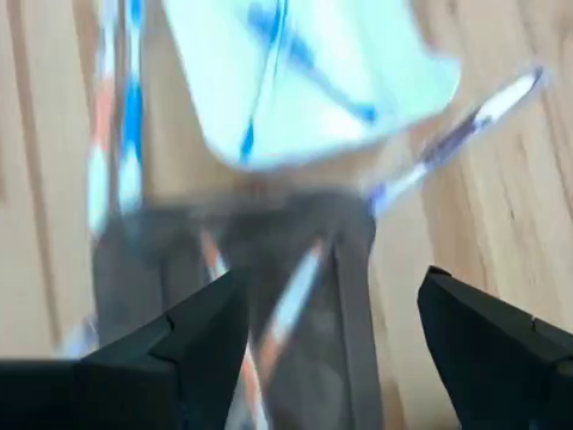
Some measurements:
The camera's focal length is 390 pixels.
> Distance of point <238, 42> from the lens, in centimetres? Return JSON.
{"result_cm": 27.5}
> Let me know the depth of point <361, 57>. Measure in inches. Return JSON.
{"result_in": 11.1}
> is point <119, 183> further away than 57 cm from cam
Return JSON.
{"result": false}
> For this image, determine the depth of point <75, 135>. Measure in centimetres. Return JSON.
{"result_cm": 26.9}
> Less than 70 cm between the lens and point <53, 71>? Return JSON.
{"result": true}
